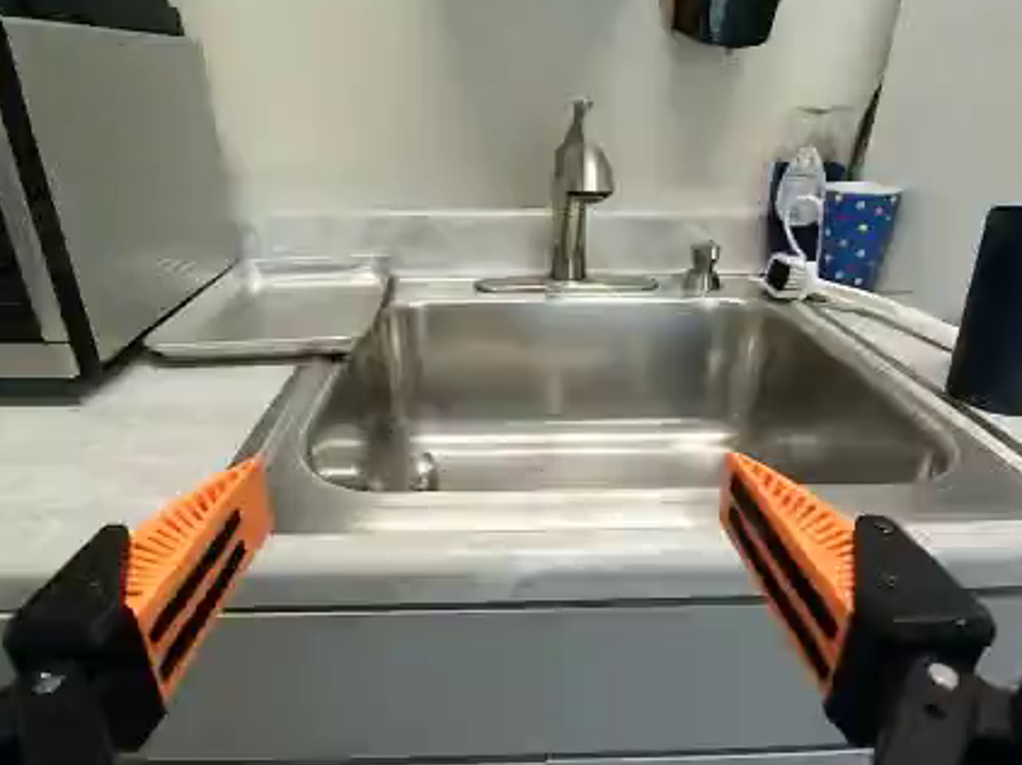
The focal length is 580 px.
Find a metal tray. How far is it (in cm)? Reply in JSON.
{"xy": [270, 306], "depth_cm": 77.3}
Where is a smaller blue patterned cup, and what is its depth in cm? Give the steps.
Pixel: (858, 206)
Edge pixels: (845, 285), (865, 183)
Size in the image = sqrt((865 - 845)**2 + (285 - 183)**2) = 104 px
True size ~ 13.0 cm
Distance from the camera = focal length * true size / size in the image = 580 * 13.0 / 104 = 72.5 cm
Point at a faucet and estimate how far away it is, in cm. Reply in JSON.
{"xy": [582, 173], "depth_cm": 58.6}
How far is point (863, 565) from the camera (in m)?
0.12
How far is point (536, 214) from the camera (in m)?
0.88
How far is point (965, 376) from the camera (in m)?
0.52
